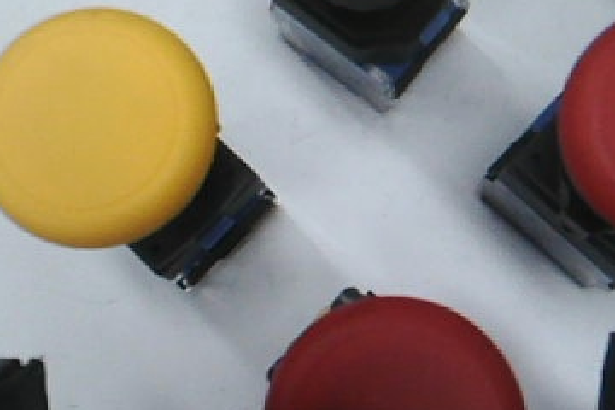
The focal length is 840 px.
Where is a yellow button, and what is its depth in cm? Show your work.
Position in the image: (94, 134)
Edges: (95, 9), (95, 245)
Span in the image = 245 − 9 = 236 px
Real span ≈ 3.7 cm
Distance from the camera = focal length × real span ÷ span in the image = 840 × 3.7 ÷ 236 = 13.2 cm
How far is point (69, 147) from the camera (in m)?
0.128
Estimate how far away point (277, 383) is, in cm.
12.6
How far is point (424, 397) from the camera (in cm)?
12.1
